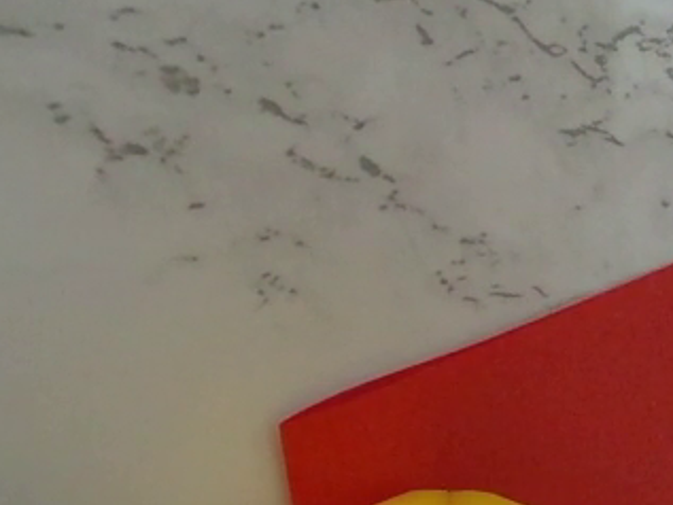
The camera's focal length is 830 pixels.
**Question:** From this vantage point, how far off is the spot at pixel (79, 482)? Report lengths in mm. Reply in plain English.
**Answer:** The depth of the spot at pixel (79, 482) is 72 millimeters.

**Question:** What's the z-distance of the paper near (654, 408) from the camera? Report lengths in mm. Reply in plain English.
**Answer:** The paper near (654, 408) sits 107 millimeters from the camera.

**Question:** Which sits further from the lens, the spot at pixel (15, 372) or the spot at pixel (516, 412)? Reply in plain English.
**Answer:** Out of the spot at pixel (516, 412) and the spot at pixel (15, 372), the one further from the camera is the spot at pixel (516, 412).

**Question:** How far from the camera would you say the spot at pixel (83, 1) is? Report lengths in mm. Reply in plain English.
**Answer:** The estimated depth of the spot at pixel (83, 1) from the camera is 65 millimeters.

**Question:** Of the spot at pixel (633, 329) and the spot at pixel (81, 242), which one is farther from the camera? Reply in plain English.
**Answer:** Comparing the spot at pixel (633, 329) and the spot at pixel (81, 242), the more distant object is the spot at pixel (633, 329).

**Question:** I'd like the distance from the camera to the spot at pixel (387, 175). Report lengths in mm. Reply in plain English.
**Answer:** Looking through the camera, the spot at pixel (387, 175) is about 81 millimeters away.

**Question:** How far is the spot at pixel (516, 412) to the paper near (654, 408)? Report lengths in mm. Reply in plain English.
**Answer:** The distance of the spot at pixel (516, 412) from the paper near (654, 408) is about 25 millimeters.

